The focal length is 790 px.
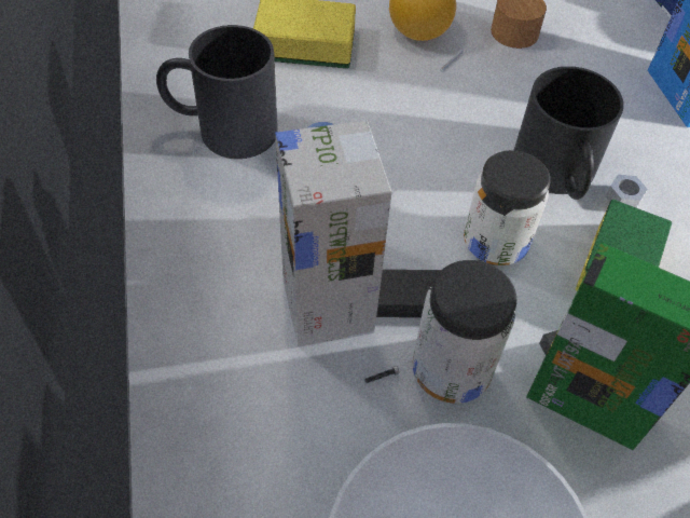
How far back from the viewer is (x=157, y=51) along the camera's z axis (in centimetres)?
88.8

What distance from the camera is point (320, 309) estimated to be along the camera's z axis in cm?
63.5

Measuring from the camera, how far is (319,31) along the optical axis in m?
0.862

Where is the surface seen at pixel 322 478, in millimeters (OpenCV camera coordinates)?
(-17, 168, 610)

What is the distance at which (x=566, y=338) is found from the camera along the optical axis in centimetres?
56.8

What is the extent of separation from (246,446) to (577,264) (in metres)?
0.346

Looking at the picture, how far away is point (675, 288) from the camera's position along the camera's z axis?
51.4 cm

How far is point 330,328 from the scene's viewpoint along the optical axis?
66.3 centimetres

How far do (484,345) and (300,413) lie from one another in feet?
0.545

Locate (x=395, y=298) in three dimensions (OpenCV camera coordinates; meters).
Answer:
(0.043, 0.034, 0.684)

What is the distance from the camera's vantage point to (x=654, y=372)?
54.5 centimetres

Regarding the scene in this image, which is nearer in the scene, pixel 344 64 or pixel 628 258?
pixel 628 258

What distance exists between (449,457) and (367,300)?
0.453ft

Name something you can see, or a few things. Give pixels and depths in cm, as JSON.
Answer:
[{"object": "sponge", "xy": [308, 30], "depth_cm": 86.2}, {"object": "jar", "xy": [464, 330], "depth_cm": 55.8}, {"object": "cylinder", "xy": [518, 22], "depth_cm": 88.6}]

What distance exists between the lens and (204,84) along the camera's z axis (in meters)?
0.730

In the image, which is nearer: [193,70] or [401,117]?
[193,70]

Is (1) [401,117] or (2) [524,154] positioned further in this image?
(1) [401,117]

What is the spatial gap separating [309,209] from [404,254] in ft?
0.733
